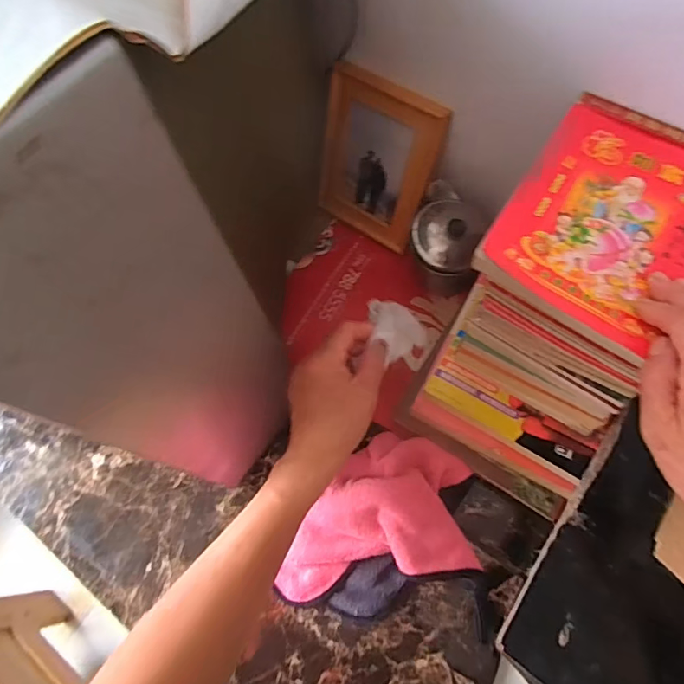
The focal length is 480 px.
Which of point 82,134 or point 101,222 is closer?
point 82,134

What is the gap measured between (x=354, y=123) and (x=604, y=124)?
0.288 m

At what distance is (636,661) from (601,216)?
34.4cm

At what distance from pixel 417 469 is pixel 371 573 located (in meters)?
0.114

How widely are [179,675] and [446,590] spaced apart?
268 mm

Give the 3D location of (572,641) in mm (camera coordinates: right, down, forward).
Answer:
(183, 233, 391)

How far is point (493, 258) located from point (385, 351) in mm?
140

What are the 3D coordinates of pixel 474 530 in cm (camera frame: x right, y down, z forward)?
(14.8, 20.5, 54.3)

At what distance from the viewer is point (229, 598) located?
35.4 cm

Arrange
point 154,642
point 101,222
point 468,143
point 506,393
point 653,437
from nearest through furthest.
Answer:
point 101,222 < point 653,437 < point 154,642 < point 506,393 < point 468,143

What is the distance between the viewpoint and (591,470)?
0.424 metres

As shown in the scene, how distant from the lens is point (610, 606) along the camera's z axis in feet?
1.303

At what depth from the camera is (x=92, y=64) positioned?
164 millimetres

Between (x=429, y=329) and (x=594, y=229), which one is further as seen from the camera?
(x=429, y=329)

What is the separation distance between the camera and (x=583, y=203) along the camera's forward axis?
1.144 ft

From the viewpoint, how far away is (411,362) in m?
0.580

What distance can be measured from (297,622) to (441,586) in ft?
0.480

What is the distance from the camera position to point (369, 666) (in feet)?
1.594

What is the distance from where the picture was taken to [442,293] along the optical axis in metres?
0.611

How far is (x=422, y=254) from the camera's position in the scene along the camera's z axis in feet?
1.782

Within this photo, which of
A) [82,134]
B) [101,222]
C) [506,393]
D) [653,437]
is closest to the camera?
[82,134]

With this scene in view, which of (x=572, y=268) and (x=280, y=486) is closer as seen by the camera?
(x=572, y=268)

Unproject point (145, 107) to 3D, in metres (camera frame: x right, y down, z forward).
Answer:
(-0.077, -0.094, 0.189)
